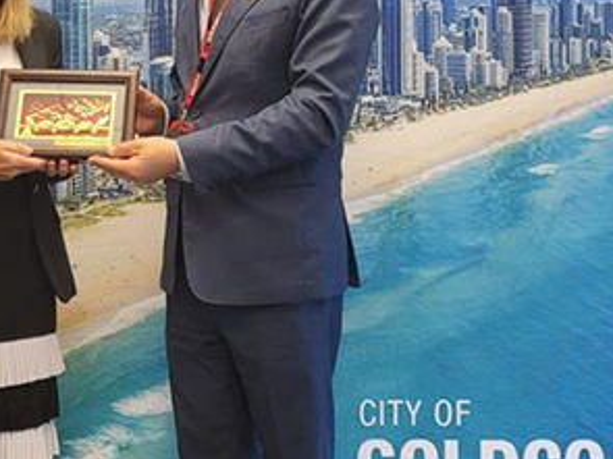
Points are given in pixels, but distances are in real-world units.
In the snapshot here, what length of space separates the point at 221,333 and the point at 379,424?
0.66 meters

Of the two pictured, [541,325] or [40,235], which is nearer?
[40,235]

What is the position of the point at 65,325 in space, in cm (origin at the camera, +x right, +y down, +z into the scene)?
(-58, 23, 249)

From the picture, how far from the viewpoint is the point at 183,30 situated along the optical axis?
2.10 meters

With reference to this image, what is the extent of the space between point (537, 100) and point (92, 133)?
4.08 ft

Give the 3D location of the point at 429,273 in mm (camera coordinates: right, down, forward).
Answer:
(290, 105, 2585)

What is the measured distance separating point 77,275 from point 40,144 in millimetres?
717

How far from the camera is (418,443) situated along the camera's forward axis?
257cm

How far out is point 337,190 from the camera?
2.06 metres

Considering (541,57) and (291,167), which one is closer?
(291,167)

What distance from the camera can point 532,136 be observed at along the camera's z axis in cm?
266

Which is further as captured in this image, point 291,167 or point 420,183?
point 420,183

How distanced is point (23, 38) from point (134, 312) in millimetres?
779

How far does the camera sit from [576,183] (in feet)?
8.65

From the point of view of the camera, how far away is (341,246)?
2035 millimetres

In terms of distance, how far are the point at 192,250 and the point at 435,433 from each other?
0.91 m

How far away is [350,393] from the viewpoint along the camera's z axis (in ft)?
8.36

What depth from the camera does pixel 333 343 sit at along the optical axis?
6.89ft

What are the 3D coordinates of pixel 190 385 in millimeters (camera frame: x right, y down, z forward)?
(-234, 314, 2103)

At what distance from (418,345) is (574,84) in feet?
2.47

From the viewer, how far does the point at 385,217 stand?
2601mm
